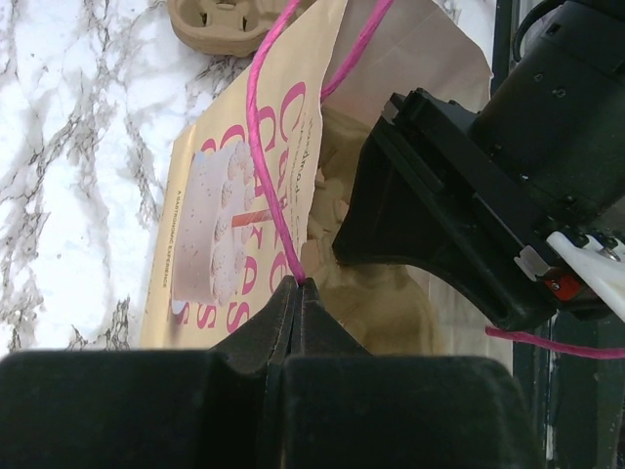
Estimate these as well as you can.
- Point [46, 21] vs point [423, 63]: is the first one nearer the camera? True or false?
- False.
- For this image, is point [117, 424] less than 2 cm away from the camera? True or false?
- False.
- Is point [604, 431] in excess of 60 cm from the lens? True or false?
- False.
